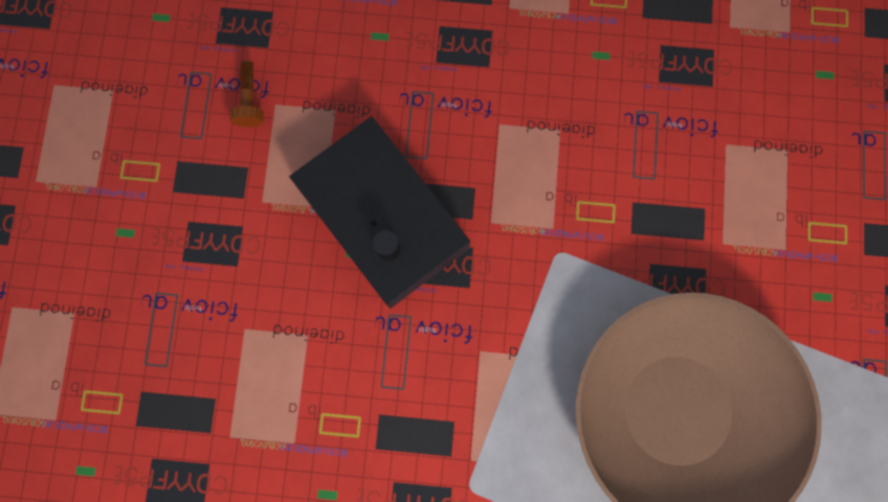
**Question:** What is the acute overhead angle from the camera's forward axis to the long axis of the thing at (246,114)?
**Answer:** 1 degree.

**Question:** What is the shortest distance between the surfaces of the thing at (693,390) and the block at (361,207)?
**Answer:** 0.172 metres.

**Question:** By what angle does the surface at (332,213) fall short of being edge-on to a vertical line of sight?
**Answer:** 90 degrees.

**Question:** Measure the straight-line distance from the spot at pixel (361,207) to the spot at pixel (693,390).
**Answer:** 0.425 metres.

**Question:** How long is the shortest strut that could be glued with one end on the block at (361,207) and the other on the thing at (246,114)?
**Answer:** 0.085 metres.

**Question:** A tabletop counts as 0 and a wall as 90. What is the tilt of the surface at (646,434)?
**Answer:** 0 degrees.

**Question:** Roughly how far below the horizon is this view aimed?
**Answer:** 81 degrees.

